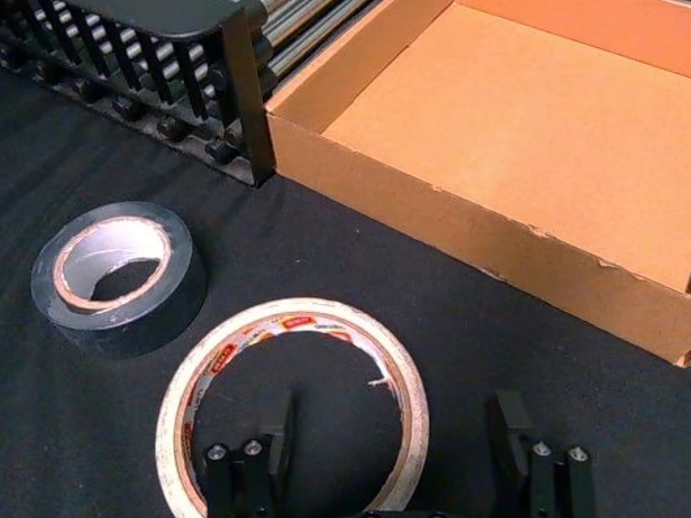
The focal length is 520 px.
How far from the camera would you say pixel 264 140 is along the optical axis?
0.24 m

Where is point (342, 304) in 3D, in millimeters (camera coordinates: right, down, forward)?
(-1, 18, 208)

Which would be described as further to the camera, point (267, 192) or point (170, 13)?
point (267, 192)

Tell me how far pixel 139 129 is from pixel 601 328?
24.4 centimetres

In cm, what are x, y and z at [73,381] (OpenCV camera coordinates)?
(-10.1, 4.6, 19.8)

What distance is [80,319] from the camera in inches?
7.37

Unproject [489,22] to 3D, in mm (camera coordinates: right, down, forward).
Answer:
(96, -158, 334)

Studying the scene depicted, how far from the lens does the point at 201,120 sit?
0.25m

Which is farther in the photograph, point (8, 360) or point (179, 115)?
point (179, 115)

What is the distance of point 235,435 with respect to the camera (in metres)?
0.18

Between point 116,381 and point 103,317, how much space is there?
0.090 feet

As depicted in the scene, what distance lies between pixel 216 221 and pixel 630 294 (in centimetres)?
17.6

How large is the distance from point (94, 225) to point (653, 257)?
0.24 m

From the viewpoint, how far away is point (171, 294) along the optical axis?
192mm

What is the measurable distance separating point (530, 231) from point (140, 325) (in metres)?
0.14

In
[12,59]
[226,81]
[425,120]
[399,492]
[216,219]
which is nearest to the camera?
[399,492]

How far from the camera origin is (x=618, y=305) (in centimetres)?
18.4

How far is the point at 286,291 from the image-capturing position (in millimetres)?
217

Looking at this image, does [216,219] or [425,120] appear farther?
[425,120]

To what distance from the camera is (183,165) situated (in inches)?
10.39

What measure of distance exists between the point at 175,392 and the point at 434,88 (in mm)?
213

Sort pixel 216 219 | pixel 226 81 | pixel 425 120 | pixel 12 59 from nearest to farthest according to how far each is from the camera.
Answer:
pixel 226 81 < pixel 216 219 < pixel 425 120 < pixel 12 59

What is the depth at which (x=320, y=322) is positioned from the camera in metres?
0.20
